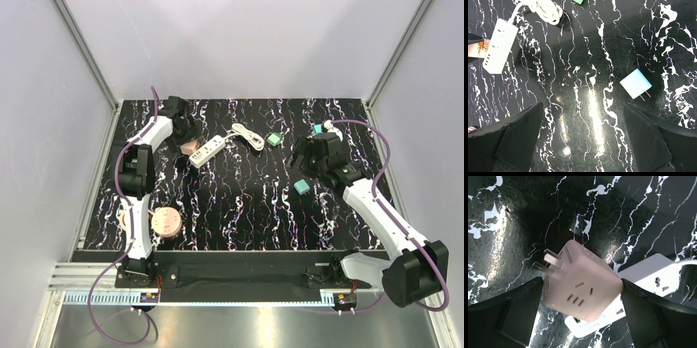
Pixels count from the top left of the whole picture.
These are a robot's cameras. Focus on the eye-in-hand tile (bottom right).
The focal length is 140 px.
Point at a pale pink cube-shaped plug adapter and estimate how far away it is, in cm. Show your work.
Position in the image: (582, 294)
Opposite edges: (544, 256), (604, 309)
Span in pixels = sqrt((604 - 544)^2 + (309 - 256)^2) = 80 px
Actual span: about 7.5 cm
Depth = focal length * actual span / span in pixels = 140 * 7.5 / 80 = 13.1 cm
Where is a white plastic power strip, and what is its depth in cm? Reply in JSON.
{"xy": [656, 278], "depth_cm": 17.6}
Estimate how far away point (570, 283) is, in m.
0.11
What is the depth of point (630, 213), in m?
0.16
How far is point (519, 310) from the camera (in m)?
0.09
